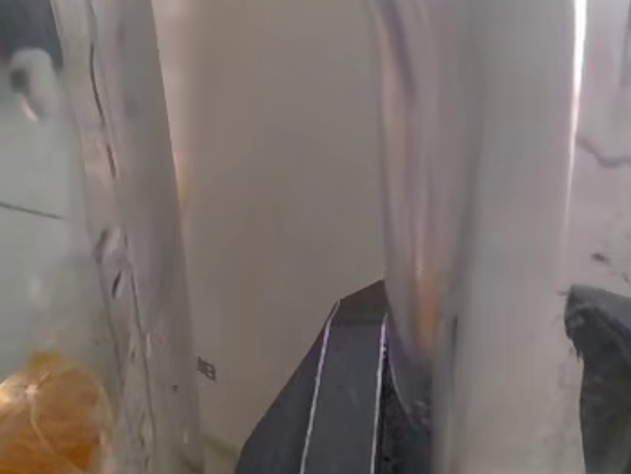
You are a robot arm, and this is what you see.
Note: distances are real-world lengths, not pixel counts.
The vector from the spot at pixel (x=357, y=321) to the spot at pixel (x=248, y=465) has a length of 18 mm.
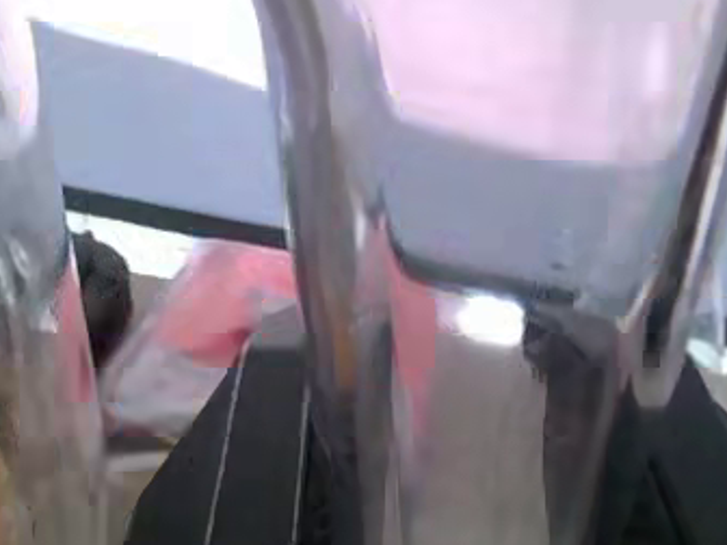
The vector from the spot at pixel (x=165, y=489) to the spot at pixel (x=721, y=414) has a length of 46 mm.
